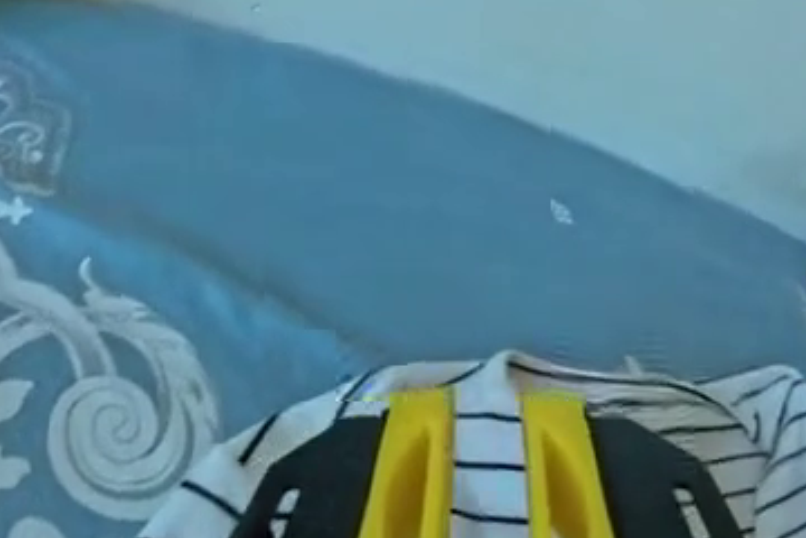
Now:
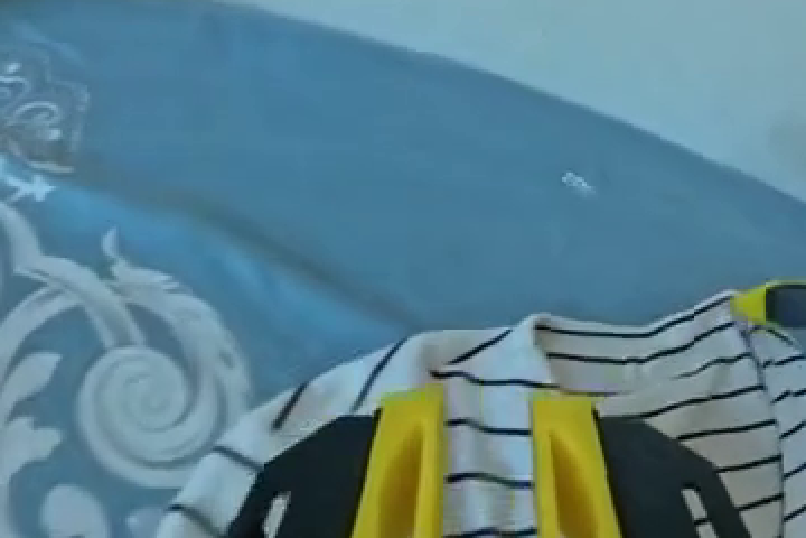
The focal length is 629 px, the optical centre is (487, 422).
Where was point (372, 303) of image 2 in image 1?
[345, 335]
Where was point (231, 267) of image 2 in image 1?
[205, 297]
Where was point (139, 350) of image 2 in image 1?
[111, 379]
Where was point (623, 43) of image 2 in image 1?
[606, 74]
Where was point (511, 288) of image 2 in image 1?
[482, 321]
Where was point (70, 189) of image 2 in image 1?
[48, 212]
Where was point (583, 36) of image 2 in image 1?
[566, 67]
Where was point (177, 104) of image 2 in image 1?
[157, 127]
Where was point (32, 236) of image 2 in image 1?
[8, 260]
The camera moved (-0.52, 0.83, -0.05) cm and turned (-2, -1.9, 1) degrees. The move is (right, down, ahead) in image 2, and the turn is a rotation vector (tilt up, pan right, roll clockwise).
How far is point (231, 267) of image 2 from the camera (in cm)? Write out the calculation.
In image 1: (205, 297)
Lens distortion: too large to triangulate
Depth ≈ 34.9 cm
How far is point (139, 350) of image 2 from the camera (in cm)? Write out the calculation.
In image 1: (111, 379)
Lens distortion: too large to triangulate
Depth ≈ 29.8 cm
